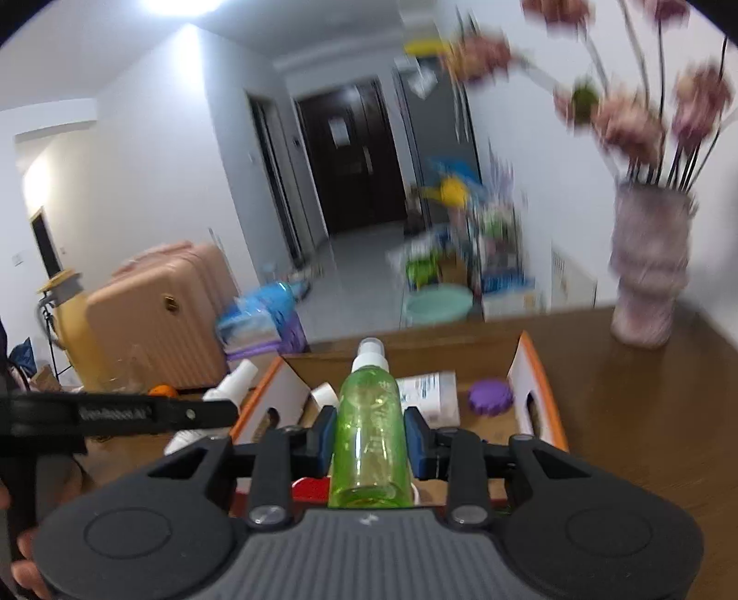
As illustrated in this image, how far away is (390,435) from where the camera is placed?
0.122m

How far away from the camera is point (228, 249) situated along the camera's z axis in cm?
264.7

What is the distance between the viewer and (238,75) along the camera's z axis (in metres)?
2.465

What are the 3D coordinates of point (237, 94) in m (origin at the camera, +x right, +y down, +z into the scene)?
(-1.270, -2.278, 2.494)

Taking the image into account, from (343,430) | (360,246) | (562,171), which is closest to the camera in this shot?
(343,430)

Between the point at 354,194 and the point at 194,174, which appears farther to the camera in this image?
the point at 354,194

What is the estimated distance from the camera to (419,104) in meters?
2.332

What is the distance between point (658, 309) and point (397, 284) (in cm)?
245.3

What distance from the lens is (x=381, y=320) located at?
2.302m

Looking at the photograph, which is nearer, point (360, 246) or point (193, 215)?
point (193, 215)

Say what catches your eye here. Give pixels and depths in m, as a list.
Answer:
- white label-covered bottle [429, 398]: 0.374 m
- white cap [324, 394]: 0.423 m
- green spray bottle [372, 423]: 0.125 m
- purple ridged lid [491, 398]: 0.387 m

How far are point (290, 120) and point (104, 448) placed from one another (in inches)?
176.55

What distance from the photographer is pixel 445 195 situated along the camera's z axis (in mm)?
2404

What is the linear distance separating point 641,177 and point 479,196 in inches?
76.28

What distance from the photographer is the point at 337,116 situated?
3.862 m

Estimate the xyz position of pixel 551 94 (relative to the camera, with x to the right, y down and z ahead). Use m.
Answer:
(0.645, -0.857, 0.876)

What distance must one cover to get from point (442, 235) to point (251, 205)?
1.673 metres

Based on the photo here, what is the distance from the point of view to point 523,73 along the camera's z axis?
40.75 inches
